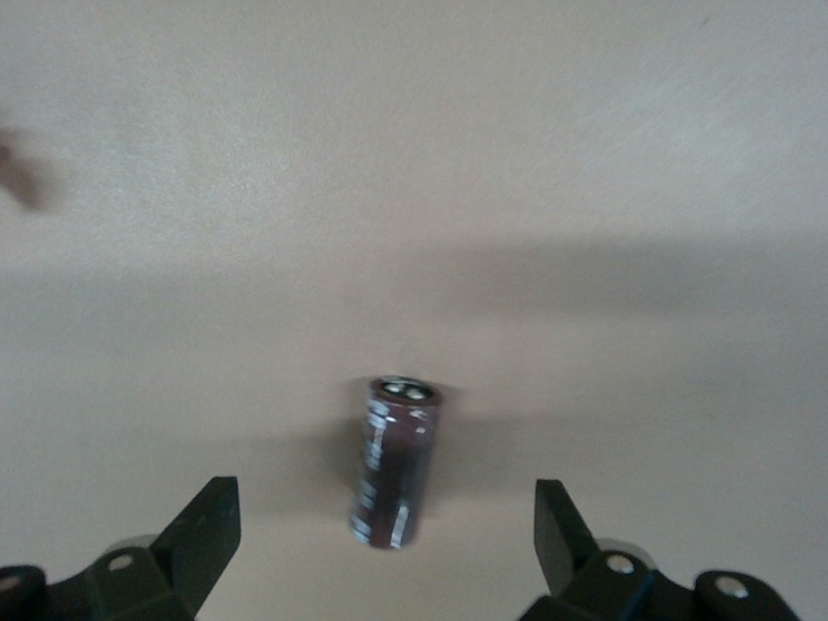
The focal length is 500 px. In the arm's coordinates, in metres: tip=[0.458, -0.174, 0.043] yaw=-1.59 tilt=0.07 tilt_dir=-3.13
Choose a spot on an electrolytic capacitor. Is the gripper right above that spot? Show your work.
Electrolytic capacitor: pixel (395, 461)
Spot straight below the gripper: (390, 469)
Offset right in the picture ≈ 0.002 m
Offset up in the picture ≈ 0.003 m
Picture right, in the arm's axes = (cos(yaw), sin(yaw)) = (cos(-1.59), sin(-1.59)) = (-0.019, -1.000)
Picture up, in the arm's axes = (-sin(yaw), cos(yaw)) = (1.000, -0.019)
Move = offset right × picture right + offset up × picture up = 0.002 × (-0.019, -1.000) + 0.003 × (1.000, -0.019) = (0.003, -0.002) m
Target = tip + move = (0.458, -0.174) + (0.003, -0.002) = (0.461, -0.176) m
Length of the move = √(0.003² + (-0.002)²) = 0.004 m
Lined up (within 0.02 m)? 0.004 < 0.02, so yes
